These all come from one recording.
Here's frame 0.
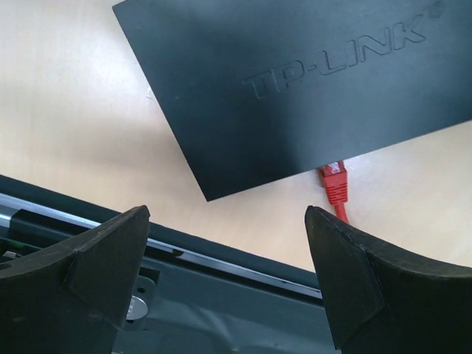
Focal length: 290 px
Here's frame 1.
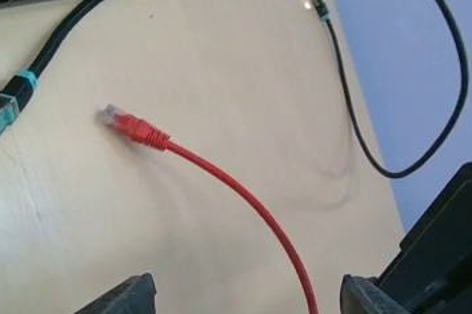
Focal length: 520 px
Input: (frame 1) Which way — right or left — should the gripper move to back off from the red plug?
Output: Right
